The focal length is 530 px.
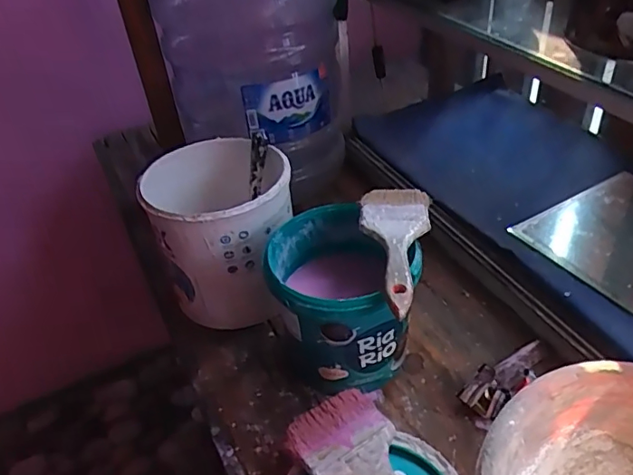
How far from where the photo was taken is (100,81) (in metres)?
0.961

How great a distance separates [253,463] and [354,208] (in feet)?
0.969

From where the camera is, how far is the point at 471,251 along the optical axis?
0.702 m

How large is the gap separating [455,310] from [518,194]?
24.3 cm

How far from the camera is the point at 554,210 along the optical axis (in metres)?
0.759

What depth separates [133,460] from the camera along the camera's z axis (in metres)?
1.274

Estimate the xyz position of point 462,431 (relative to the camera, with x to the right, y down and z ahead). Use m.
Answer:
(0.154, 0.206, 0.554)

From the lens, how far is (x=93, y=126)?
110.0cm

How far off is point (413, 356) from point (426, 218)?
178 millimetres

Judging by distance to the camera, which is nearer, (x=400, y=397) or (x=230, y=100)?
(x=400, y=397)

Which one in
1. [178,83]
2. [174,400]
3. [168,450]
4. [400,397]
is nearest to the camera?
[400,397]

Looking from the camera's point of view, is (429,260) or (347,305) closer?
(347,305)

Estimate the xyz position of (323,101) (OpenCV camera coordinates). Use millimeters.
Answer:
(12, -201, 791)

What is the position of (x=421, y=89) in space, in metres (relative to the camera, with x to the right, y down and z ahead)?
(0.214, -0.301, 1.069)

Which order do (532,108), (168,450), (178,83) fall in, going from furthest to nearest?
(168,450) → (532,108) → (178,83)

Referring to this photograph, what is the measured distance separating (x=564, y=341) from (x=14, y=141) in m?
1.165

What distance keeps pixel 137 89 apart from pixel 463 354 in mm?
678

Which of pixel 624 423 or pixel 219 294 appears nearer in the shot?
pixel 624 423

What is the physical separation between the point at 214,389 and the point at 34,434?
903 mm

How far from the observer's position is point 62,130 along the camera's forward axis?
44.81 inches

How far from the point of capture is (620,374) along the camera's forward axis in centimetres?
41.9

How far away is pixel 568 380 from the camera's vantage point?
42.1 cm

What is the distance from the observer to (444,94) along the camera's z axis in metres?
1.048
